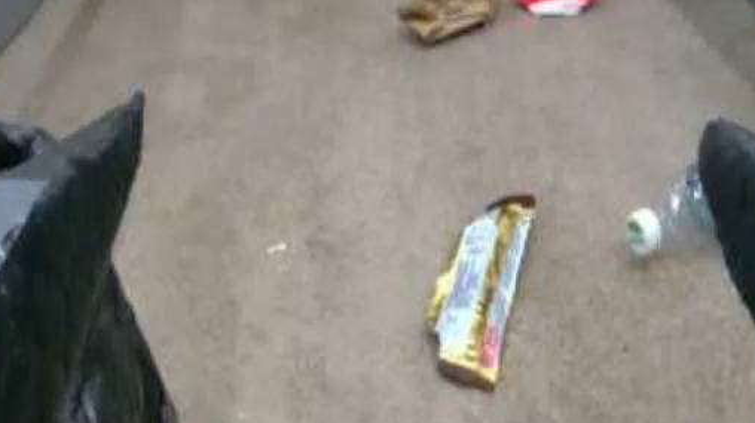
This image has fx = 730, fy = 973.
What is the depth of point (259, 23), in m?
1.189
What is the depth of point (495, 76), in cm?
101.6
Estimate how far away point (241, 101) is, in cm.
99.9
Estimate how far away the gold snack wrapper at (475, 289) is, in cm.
71.0
